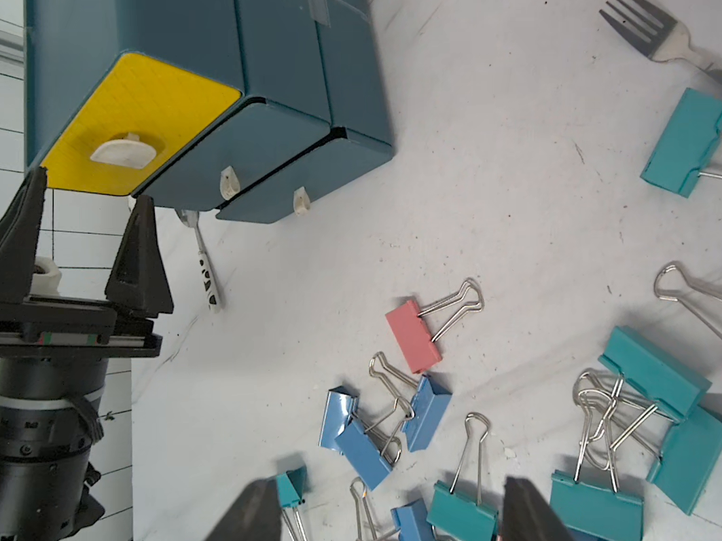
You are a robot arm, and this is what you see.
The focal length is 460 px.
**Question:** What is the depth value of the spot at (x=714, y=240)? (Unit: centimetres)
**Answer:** The camera is 24.0 centimetres from the spot at (x=714, y=240).

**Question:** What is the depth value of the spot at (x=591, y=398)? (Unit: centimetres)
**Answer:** The camera is 28.3 centimetres from the spot at (x=591, y=398).

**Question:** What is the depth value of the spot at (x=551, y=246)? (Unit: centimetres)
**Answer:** The camera is 30.1 centimetres from the spot at (x=551, y=246).

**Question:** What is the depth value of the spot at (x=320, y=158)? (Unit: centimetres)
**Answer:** The camera is 37.0 centimetres from the spot at (x=320, y=158).

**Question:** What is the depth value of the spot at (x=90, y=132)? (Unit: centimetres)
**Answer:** The camera is 29.8 centimetres from the spot at (x=90, y=132).

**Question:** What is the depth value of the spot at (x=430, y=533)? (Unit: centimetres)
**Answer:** The camera is 36.0 centimetres from the spot at (x=430, y=533).

